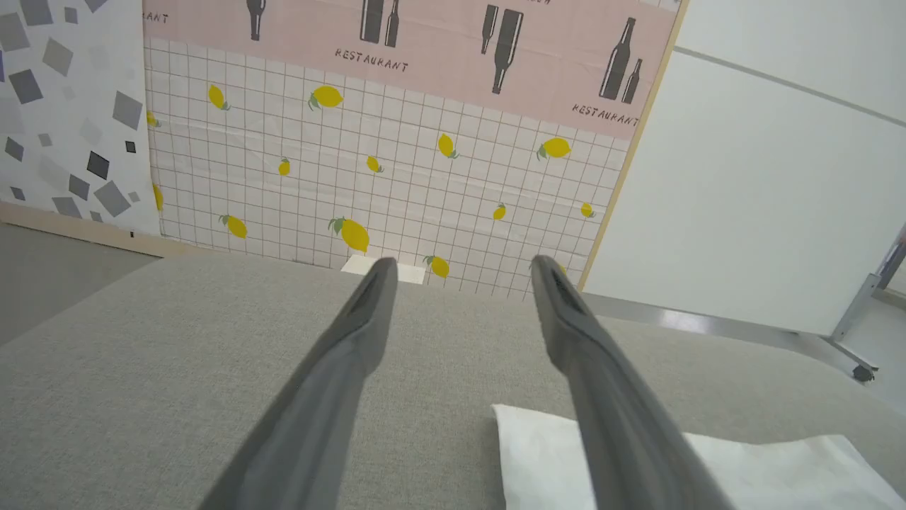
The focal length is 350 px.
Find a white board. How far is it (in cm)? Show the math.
Position in the image: (759, 211)
Edges: (723, 316), (798, 91)
Size in the image = sqrt((798 - 723)^2 + (316 - 91)^2) = 237 px
Actual size ≈ 79.5 cm
Depth = focal length * actual size / size in the image = 350 * 79.5 / 237 = 117.4 cm
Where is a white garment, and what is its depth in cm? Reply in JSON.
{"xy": [810, 473], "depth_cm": 28.4}
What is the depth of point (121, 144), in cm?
93.3
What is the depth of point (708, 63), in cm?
97.6
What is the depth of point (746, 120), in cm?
103.1
